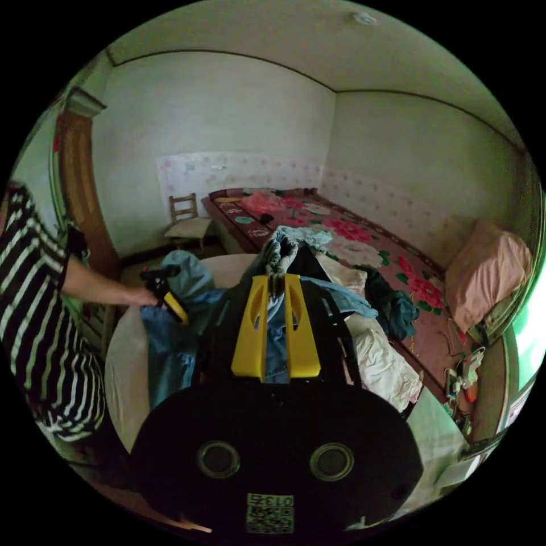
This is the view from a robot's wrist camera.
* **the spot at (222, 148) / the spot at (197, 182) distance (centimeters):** 53
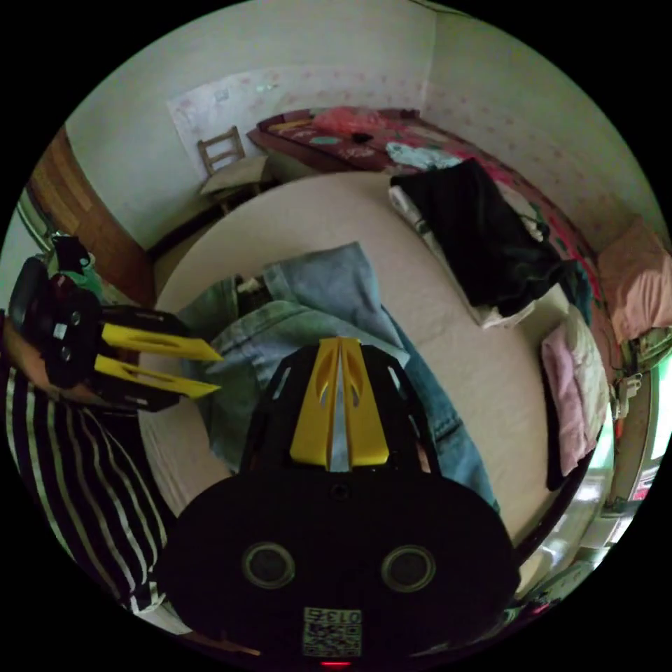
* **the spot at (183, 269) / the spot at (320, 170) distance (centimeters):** 89
